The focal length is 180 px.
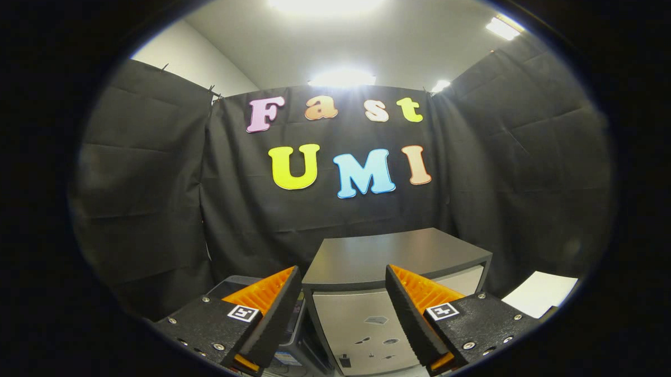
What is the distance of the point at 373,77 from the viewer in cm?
230.1

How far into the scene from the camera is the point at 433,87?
7.655ft

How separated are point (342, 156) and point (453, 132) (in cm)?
76.5

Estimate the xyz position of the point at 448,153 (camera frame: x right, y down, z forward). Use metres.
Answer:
(0.733, -0.270, 1.014)

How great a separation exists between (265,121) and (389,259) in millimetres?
1201

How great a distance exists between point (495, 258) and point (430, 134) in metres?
1.002

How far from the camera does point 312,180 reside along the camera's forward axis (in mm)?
1092

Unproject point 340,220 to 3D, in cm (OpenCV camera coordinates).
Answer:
(2.6, 21.6, 104.9)

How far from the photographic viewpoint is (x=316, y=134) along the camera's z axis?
45.39 inches

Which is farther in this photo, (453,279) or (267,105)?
(267,105)

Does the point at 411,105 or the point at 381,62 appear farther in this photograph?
the point at 381,62

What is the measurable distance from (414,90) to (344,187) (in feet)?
3.718

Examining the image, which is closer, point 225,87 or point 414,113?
point 414,113

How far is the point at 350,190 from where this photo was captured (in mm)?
1073

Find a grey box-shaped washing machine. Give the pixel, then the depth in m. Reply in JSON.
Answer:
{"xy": [369, 297], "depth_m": 0.265}

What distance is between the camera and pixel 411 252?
0.373 metres

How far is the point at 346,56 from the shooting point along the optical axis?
72.34 inches

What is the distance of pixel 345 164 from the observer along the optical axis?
3.611 ft
